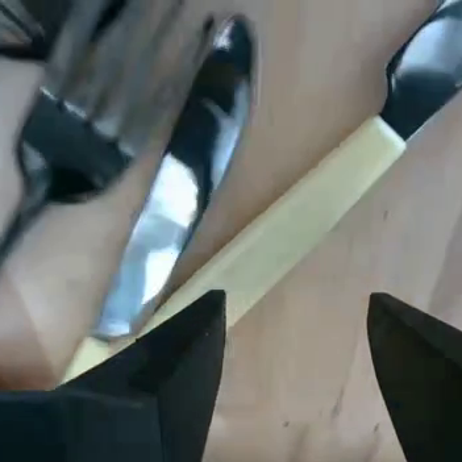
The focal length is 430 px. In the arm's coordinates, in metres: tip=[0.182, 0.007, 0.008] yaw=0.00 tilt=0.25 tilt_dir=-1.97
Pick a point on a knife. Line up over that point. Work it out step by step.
Knife: pixel (216, 112)
Where the gripper would land: (300, 272)
Offset right in the image: about -0.022 m
Offset up in the image: about 0.047 m
Image right, in the arm's axes = (cos(yaw), sin(yaw)) = (cos(0.00), sin(0.00)) = (1.000, 0.000)
Image up, in the arm's axes = (-sin(yaw), cos(yaw)) = (0.000, 1.000)
Move = offset right * image right + offset up * image up = -0.022 * (1.000, 0.000) + 0.047 * (0.000, 1.000) = (-0.022, 0.047) m
New position = tip + move = (0.182, 0.007) + (-0.022, 0.047) = (0.160, 0.054) m
Length of the move = sqrt((-0.022)^2 + 0.047^2) = 0.052 m
Lined up to begin with (within 0.02 m)? 0.052 >= 0.02, so no
